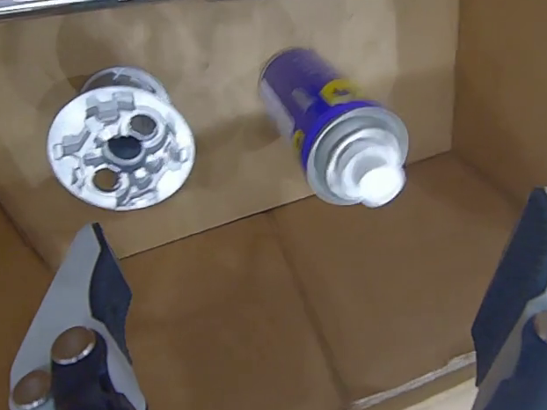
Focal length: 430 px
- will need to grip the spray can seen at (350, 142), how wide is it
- about 3.9 centimetres
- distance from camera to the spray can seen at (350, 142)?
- about 16.6 centimetres
